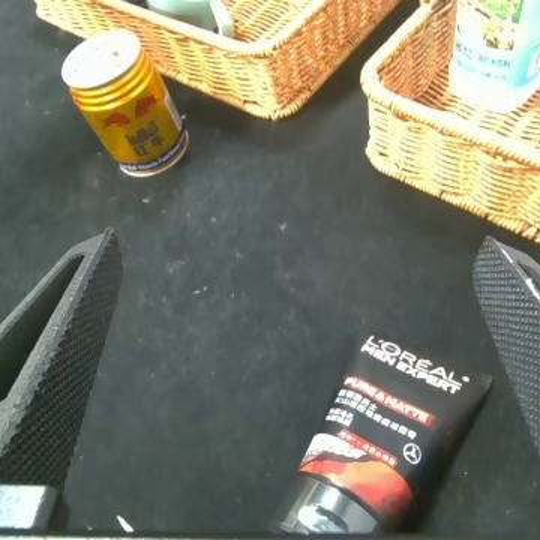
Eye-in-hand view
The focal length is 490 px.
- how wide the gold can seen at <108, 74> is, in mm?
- about 62 millimetres
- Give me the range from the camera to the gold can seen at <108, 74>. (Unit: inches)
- about 13.1 inches
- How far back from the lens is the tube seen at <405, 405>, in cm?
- about 24.7 centimetres
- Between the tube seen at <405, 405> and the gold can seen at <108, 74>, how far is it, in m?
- about 0.284 metres
